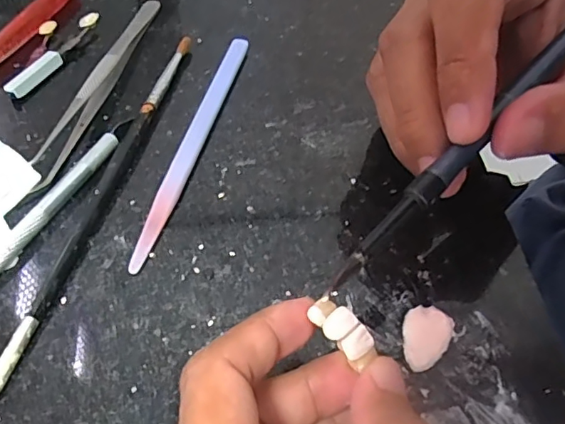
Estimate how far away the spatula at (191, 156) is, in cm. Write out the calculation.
Edge pixels: (246, 39), (129, 273)
Real size parallel to the image plane ~ 11.8 cm
Apparent size = sqrt((246 - 129)**2 + (273 - 39)**2) = 262 px
Focal length ~ 530 px
Depth = focal length * real size / apparent size = 530 * 11.8 / 262 = 23.9 cm
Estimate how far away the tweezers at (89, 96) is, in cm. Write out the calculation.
Edge pixels: (160, 2), (33, 191)
Real size parallel to the image plane ~ 11.1 cm
Apparent size = sqrt((160 - 33)**2 + (191 - 2)**2) = 228 px
Depth = focal length * real size / apparent size = 530 * 11.1 / 228 = 25.8 cm
